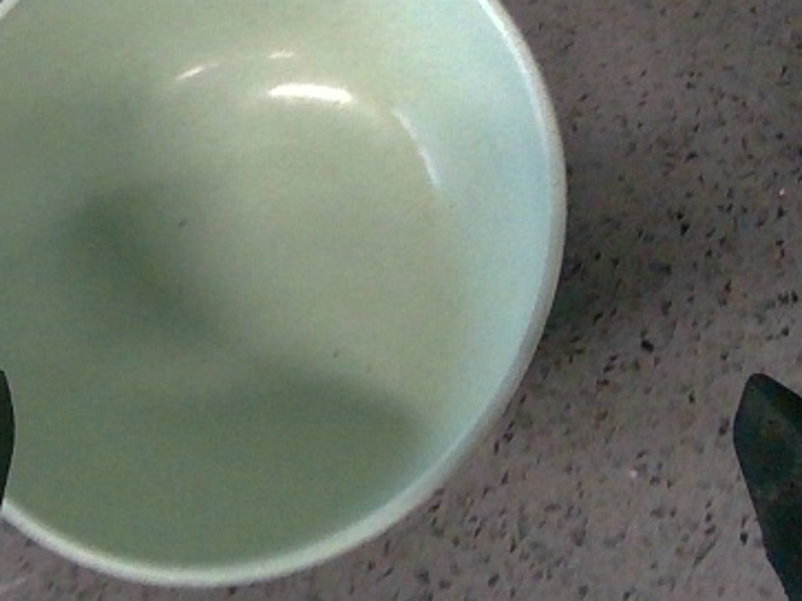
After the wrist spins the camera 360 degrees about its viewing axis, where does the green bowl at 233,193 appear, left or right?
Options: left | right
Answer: left
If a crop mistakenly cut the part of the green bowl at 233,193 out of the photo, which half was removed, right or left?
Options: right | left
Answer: left
